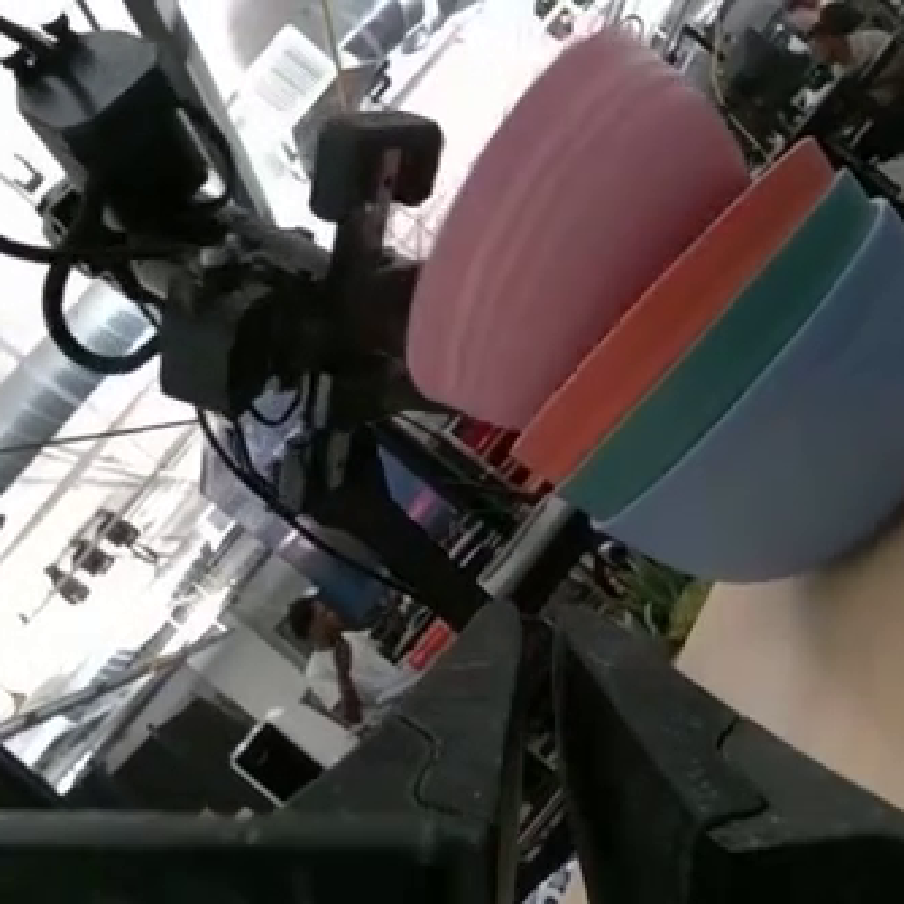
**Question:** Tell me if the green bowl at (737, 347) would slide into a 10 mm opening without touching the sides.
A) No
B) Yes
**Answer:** A)

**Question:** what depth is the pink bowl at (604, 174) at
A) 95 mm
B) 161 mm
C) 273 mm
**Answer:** C)

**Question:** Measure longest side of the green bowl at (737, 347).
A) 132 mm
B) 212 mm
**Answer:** A)

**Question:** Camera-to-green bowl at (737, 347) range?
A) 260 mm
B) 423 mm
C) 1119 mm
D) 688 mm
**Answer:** A)

